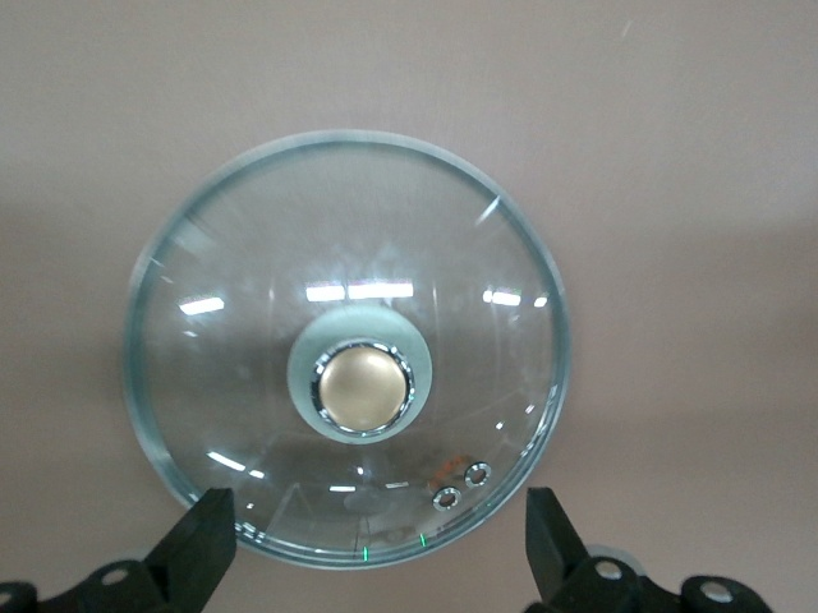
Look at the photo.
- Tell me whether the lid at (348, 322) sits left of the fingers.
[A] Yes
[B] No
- A
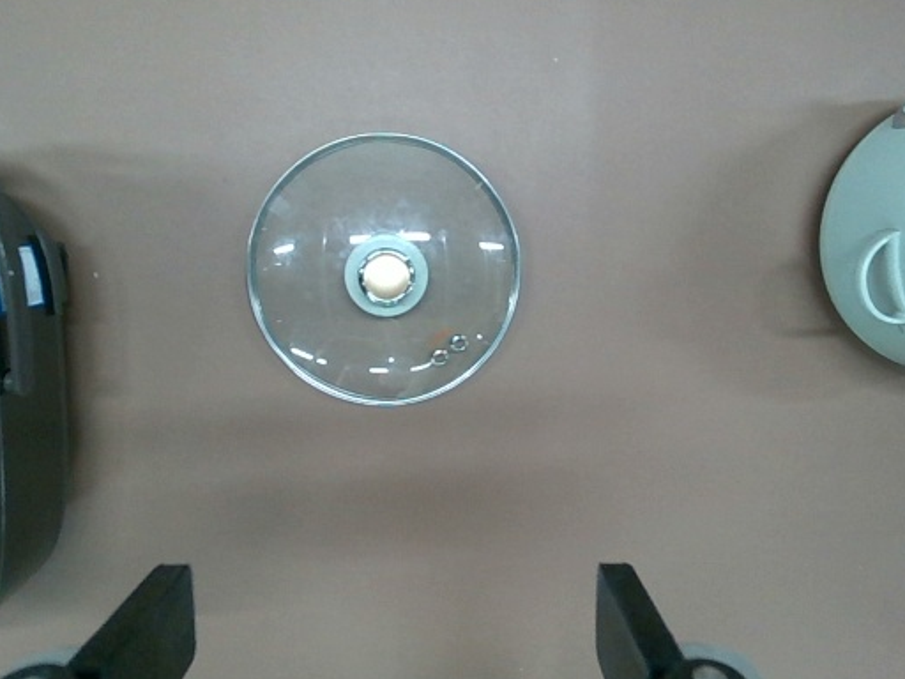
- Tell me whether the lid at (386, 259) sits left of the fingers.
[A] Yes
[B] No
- A
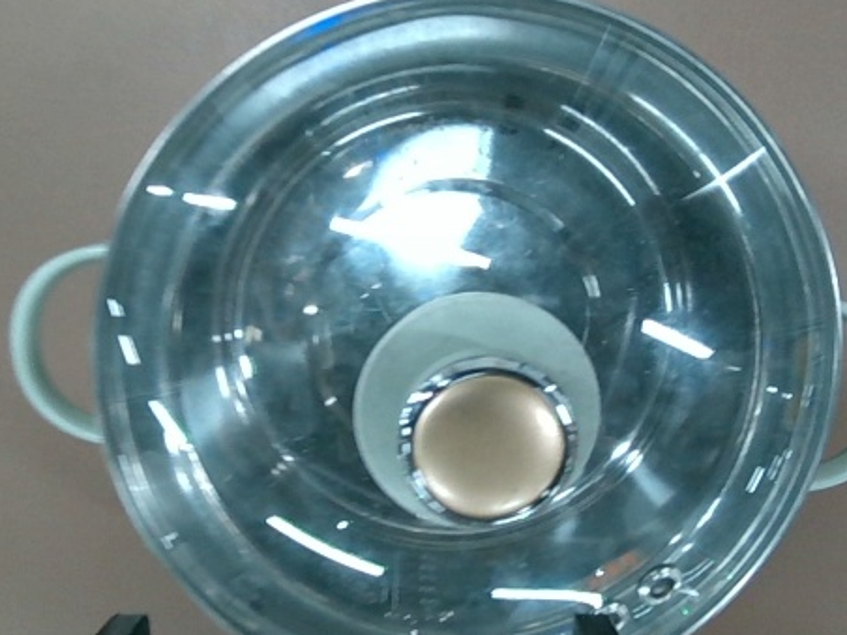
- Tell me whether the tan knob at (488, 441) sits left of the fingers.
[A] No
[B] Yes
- A
